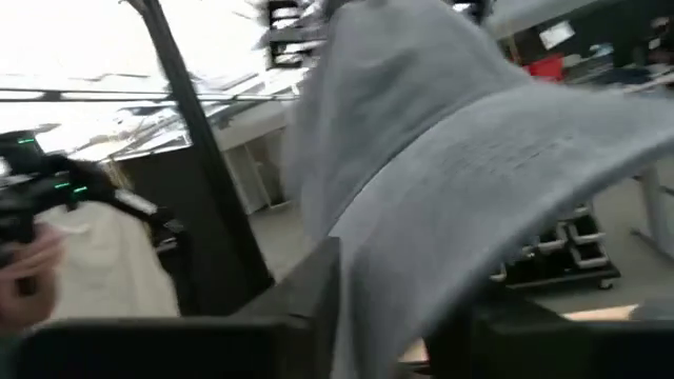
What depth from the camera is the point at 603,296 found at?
1.84 meters

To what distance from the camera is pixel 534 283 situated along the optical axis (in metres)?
2.05

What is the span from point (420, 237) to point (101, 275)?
252.0cm

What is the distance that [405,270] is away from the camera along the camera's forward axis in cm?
8.6

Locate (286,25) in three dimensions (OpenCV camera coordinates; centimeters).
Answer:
(-4.5, -14.5, 29.4)

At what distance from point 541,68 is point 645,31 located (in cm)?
319.5

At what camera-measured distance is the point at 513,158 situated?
83mm

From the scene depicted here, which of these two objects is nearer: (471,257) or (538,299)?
(471,257)

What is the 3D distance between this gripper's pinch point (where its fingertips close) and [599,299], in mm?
2290

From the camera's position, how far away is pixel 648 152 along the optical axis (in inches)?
2.71

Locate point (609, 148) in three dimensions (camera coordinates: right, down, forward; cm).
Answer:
(5.8, -0.9, 7.2)

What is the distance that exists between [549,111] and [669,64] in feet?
16.66

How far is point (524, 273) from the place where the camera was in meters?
2.10

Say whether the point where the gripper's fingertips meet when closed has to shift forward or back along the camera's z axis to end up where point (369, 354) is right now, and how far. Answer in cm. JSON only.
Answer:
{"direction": "back", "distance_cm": 2.0}

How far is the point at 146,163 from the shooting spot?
8.446ft

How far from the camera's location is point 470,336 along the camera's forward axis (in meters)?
0.06

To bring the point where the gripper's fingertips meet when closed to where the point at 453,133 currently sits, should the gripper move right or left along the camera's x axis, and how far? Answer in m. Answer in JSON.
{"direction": "right", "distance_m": 0.023}

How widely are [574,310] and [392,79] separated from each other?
220.6 cm

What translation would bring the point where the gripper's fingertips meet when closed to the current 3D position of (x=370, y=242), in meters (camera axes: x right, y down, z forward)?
(-0.001, -0.004, -0.010)

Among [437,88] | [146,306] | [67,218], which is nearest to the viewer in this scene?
[437,88]

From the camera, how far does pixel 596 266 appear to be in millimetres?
1931

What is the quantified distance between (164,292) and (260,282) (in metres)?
2.14

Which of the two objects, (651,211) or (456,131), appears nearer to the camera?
(456,131)

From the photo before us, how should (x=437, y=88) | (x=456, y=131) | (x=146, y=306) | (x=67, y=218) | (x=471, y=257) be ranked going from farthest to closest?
(x=146, y=306)
(x=67, y=218)
(x=437, y=88)
(x=456, y=131)
(x=471, y=257)

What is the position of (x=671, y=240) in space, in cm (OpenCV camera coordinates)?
(199.1, 29.2, 200.8)

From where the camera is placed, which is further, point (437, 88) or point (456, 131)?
point (437, 88)
